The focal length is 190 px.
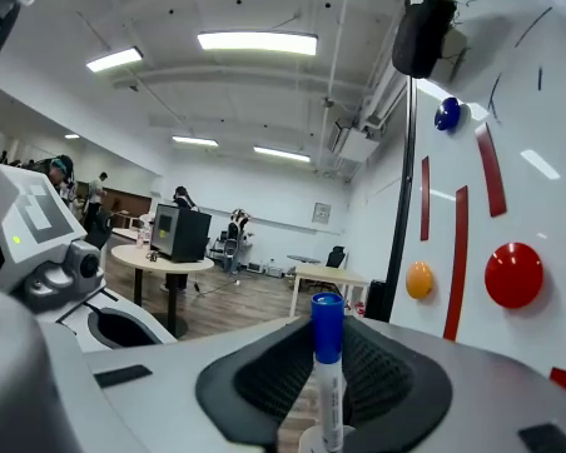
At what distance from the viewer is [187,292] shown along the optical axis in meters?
2.861

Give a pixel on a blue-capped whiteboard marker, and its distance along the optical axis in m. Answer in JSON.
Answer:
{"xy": [326, 387], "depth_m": 0.106}

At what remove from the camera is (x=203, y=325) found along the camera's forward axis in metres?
2.024

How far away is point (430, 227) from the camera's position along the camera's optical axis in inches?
4.75

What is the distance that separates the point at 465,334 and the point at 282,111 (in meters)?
3.862

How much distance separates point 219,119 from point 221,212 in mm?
2294

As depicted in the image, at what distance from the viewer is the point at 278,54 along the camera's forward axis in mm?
2107

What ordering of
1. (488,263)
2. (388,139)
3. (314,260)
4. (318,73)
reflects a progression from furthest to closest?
1. (314,260)
2. (388,139)
3. (318,73)
4. (488,263)

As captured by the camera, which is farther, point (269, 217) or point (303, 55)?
point (269, 217)

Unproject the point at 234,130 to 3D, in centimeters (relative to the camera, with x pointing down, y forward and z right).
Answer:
(-218.6, 418.2, -117.9)

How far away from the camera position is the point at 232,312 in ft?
8.324

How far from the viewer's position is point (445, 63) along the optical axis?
0.089m

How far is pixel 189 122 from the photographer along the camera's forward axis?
4325 mm

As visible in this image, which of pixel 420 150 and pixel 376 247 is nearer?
pixel 420 150

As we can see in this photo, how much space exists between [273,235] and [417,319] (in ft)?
15.952

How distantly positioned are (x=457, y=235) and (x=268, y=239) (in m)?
4.929

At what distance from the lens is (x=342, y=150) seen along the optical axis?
3146 mm

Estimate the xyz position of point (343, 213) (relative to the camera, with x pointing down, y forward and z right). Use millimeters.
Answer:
(-339, 4637, 1536)
